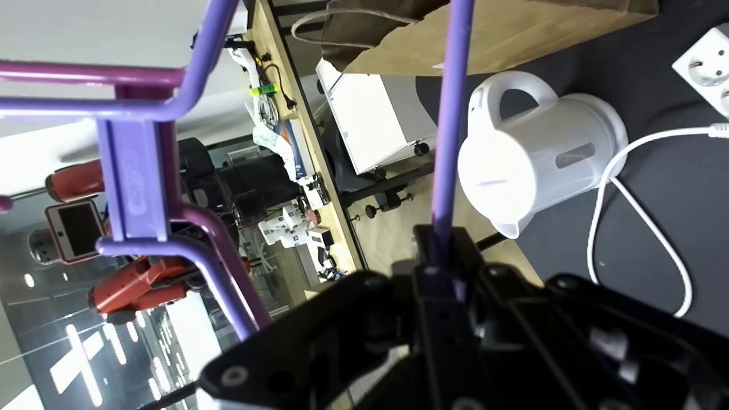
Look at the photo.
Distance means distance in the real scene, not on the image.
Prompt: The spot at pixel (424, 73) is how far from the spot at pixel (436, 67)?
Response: 0.022 metres

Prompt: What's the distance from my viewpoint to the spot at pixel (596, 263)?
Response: 0.631 metres

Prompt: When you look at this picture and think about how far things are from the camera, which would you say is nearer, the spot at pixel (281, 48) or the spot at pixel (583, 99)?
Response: the spot at pixel (583, 99)

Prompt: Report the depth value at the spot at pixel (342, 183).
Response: 2.279 metres

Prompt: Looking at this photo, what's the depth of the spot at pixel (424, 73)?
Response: 0.563 metres

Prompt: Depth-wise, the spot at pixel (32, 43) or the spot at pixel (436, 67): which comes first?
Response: the spot at pixel (436, 67)

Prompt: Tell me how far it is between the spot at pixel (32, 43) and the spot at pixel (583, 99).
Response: 2.008 metres

